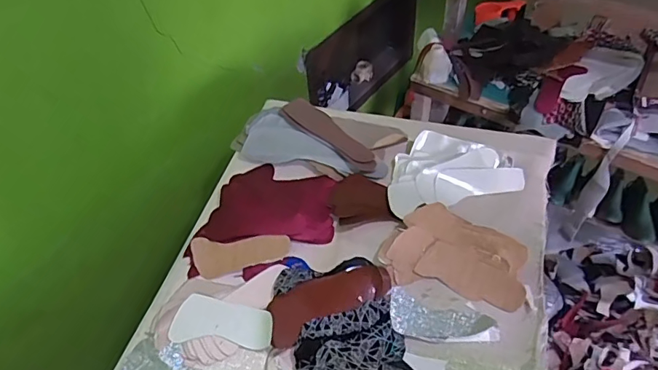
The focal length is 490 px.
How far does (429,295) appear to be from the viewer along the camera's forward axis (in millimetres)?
777

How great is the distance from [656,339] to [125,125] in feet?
5.20

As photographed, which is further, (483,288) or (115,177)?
(115,177)

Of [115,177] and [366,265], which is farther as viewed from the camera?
[115,177]

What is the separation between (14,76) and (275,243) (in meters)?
0.56

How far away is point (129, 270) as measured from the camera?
4.272ft

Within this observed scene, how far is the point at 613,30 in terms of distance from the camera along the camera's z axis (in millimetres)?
1260

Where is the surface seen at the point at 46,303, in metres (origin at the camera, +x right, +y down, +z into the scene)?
(-0.654, 0.274, 1.123)

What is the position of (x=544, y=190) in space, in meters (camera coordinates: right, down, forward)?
(0.408, 0.010, 0.917)

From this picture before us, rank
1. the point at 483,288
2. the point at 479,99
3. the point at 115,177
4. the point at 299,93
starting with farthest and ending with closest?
the point at 299,93, the point at 479,99, the point at 115,177, the point at 483,288

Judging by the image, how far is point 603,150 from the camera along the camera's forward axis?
1.13 metres

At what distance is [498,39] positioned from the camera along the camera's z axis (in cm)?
126.8

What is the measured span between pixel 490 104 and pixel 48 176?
1.04 meters

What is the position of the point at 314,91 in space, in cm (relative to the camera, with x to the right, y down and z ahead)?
(-5.0, -32.7, 169.7)

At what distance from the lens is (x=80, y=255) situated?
1.14 m

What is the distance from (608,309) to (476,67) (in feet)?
2.87

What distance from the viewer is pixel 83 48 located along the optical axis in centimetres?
90.8

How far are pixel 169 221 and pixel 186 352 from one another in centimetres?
64.4

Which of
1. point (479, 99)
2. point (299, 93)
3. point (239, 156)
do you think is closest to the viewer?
point (239, 156)

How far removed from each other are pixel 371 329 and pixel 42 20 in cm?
76.4

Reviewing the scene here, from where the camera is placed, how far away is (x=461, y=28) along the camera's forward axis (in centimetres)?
141.3

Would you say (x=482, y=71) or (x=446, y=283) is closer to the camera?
(x=446, y=283)

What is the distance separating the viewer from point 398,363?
700 millimetres
